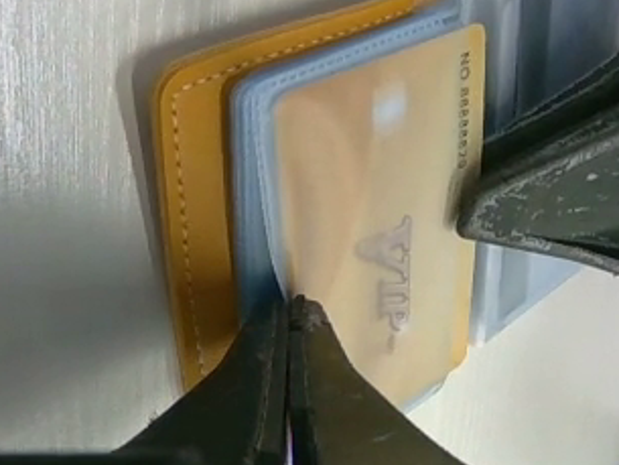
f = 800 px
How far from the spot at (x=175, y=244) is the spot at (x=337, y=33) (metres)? My estimate is 0.047 meters.
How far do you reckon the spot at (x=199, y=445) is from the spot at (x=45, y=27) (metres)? Just about 0.060 meters.
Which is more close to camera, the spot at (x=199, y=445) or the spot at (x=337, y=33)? The spot at (x=199, y=445), by the look of it.
